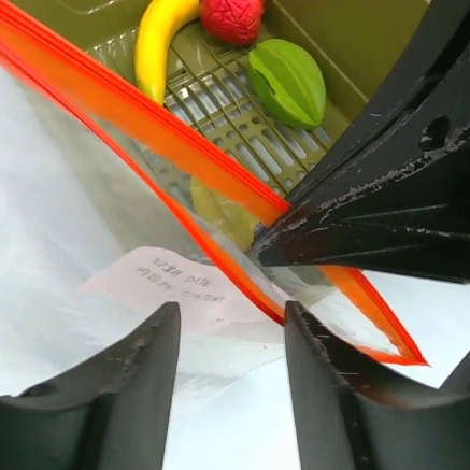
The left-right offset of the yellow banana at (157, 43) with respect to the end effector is 2.9 in to the left.
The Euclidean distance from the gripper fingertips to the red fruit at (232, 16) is 14.8 in.
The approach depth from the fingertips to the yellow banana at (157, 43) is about 14.0 in.
